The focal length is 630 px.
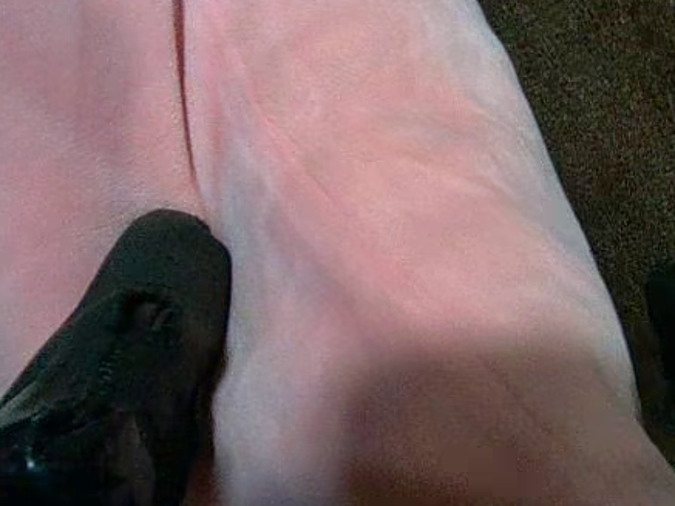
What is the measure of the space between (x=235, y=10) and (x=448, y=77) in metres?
0.036

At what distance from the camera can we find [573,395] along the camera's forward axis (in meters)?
0.066

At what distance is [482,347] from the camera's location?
67 millimetres

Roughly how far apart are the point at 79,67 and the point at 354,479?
0.251ft

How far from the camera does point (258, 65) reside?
93 mm

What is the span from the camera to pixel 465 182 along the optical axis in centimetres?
7.7

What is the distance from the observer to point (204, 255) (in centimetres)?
9.2

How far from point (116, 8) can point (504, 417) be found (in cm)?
8.5

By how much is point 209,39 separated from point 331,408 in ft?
0.196

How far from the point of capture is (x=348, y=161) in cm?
8.2

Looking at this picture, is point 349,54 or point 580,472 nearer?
point 580,472

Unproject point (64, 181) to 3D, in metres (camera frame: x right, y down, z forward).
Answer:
(-0.044, -0.012, 0.103)

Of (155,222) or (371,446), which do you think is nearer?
(371,446)

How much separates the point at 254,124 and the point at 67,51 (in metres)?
0.035

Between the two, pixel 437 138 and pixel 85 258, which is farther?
pixel 85 258

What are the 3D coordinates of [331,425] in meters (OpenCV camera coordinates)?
(-0.001, 0.020, 0.073)

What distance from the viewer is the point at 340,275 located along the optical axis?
0.075 m

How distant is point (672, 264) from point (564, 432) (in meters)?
0.042

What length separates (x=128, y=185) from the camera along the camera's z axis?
0.337 ft

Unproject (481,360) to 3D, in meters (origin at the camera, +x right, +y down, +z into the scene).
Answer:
(0.016, 0.012, 0.067)

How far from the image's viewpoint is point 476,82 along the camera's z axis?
86 millimetres
